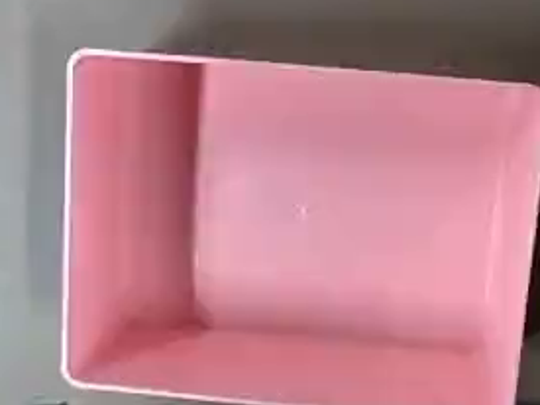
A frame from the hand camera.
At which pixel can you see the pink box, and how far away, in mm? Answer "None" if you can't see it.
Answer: 299,236, 620 millimeters
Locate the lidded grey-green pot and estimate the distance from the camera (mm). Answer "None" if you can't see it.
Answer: None
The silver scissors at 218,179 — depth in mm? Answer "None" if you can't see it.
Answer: None
